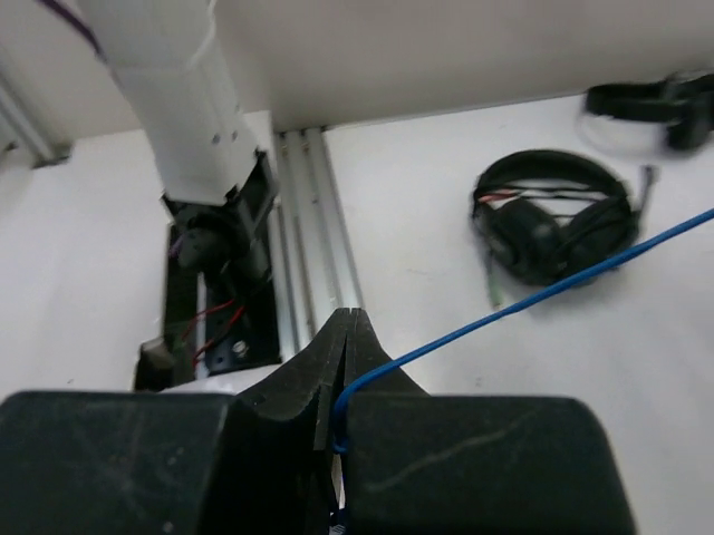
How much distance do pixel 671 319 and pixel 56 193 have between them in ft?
2.310

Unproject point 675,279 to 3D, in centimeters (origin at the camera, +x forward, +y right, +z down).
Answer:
(43.6, 31.1, 1.5)

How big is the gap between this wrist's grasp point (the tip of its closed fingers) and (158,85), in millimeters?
193

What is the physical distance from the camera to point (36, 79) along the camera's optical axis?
539 millimetres

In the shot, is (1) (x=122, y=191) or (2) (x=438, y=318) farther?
(1) (x=122, y=191)

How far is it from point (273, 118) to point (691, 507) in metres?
0.621

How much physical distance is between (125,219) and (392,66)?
402mm

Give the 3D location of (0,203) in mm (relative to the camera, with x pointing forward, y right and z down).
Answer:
(536, -453, -75)

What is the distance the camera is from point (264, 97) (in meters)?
0.607

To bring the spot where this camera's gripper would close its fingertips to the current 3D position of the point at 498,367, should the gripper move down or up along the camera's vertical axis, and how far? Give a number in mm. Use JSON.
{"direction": "down", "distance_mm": 72}

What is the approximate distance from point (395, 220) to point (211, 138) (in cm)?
25.7

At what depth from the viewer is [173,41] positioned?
0.232m

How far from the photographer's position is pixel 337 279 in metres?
0.454

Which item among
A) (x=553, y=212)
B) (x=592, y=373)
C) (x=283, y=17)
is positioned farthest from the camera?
(x=283, y=17)

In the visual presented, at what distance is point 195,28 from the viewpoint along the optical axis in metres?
0.243

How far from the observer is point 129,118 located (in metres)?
0.602

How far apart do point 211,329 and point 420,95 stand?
454 millimetres

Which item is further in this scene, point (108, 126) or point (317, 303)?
point (108, 126)

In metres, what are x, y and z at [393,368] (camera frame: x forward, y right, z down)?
(0.095, 0.006, 0.023)

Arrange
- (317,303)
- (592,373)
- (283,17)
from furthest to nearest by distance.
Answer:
(283,17)
(317,303)
(592,373)

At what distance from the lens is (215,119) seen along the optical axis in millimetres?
279

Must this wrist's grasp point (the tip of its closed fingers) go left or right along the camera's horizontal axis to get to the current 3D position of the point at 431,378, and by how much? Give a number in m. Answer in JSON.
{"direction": "right", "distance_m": 0.062}

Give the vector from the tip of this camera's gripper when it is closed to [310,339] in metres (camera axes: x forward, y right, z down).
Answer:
(0.262, -0.047, 0.051)

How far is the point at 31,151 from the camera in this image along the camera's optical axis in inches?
22.77

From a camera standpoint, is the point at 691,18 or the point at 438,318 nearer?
the point at 438,318

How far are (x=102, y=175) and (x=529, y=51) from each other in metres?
0.617

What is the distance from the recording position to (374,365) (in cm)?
9.4
